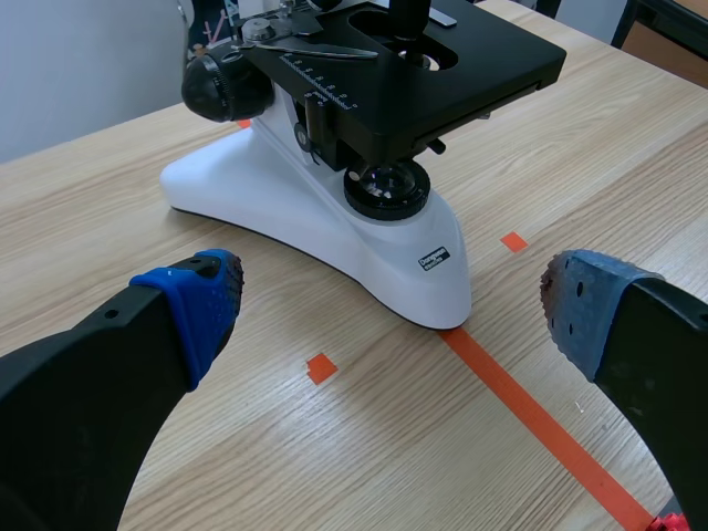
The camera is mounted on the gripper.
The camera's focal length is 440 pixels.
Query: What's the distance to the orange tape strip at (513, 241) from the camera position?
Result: 40.5 centimeters
